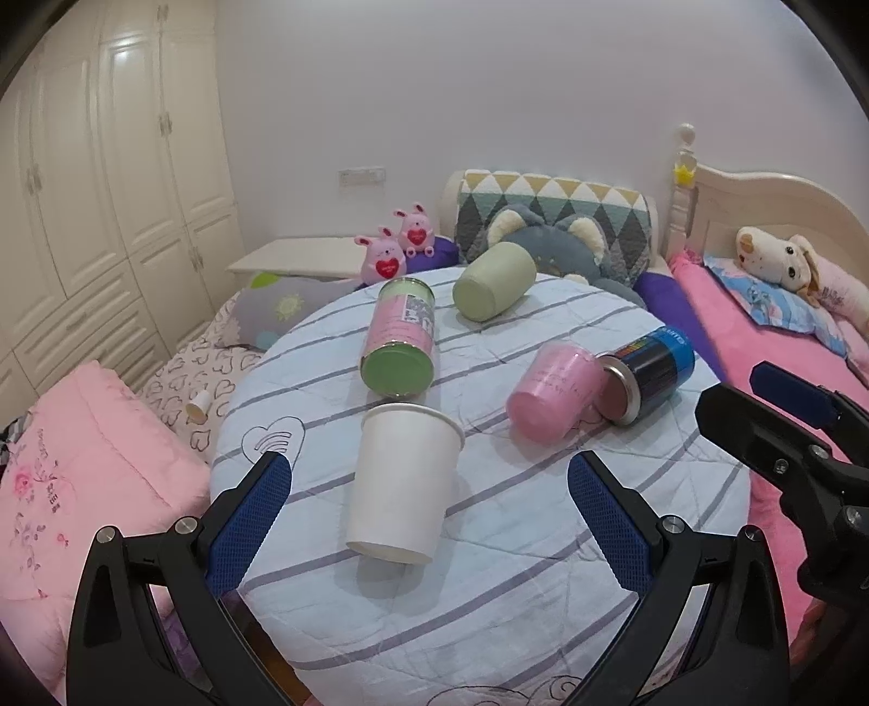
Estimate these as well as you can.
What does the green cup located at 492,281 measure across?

72 mm

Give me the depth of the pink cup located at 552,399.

232 mm

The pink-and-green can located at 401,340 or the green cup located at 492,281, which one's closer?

The pink-and-green can

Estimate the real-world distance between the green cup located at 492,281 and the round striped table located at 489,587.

315 mm

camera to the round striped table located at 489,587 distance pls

169 mm

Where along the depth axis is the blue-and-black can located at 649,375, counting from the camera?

234 mm

